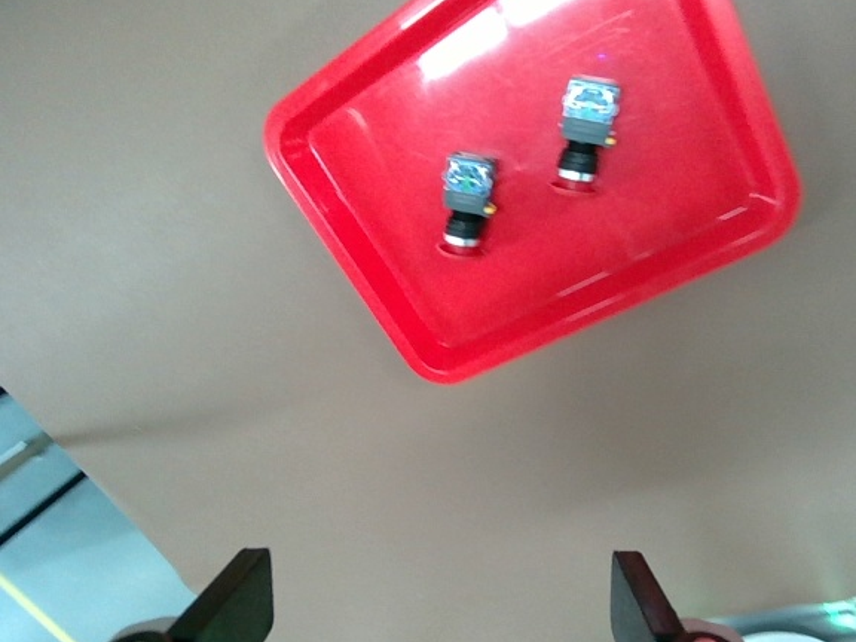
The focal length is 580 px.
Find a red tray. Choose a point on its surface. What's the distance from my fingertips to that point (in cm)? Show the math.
Where the fingertips would meet: pixel (444, 563), depth ≈ 16.4 cm
Red tray: pixel (467, 70), depth ≈ 41.6 cm
Forward = object depth - fingertip depth = 41.6 - 16.4 = 25.2 cm
Right of the fingertips ≈ 0.1 cm
Down from the fingertips ≈ -26.1 cm
Straight-line distance = √(forward² + right² + down²) = √(25.2² + 0.1² + (-26.1)²) = 36.3 cm
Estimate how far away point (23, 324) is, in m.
0.605
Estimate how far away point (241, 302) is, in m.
0.544
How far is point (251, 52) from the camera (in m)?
0.438
